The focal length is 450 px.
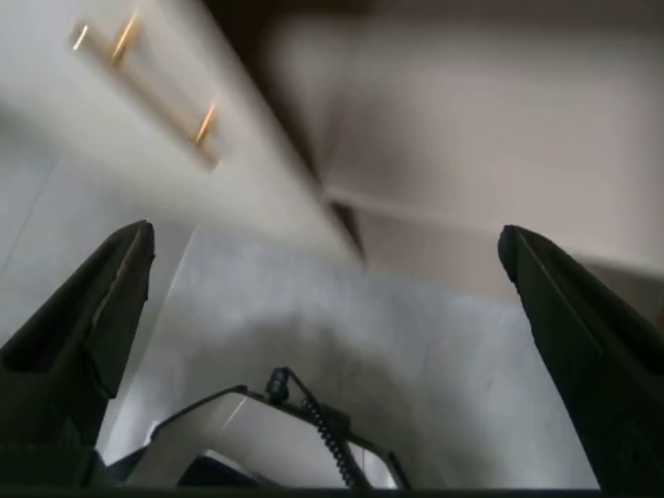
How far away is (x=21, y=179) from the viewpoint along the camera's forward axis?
555mm

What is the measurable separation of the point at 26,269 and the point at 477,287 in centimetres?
67.0

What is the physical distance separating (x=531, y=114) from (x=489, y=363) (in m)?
0.445

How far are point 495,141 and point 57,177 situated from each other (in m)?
0.572

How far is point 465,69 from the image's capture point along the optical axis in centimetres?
51.1

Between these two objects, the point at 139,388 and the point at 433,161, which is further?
the point at 139,388

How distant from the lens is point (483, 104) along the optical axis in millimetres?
493

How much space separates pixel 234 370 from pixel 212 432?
25.7 cm

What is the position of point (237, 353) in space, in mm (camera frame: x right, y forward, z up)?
(-195, 913, -214)

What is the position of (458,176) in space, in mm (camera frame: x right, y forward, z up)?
(130, 477, 75)

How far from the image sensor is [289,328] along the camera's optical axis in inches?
34.97

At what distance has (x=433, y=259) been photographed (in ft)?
2.400

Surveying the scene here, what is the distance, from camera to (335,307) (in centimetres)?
87.1

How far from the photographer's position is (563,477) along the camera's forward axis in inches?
27.83

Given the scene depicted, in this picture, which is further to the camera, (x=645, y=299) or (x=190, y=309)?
(x=190, y=309)

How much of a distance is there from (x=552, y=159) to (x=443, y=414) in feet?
1.594

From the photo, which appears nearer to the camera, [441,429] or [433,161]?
[433,161]

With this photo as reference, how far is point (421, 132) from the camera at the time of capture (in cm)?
50.2

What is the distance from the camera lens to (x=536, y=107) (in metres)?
0.478

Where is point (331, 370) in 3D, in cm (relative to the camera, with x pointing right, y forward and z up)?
(-0.2, 84.6, -22.6)

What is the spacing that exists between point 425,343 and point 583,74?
48.8 centimetres
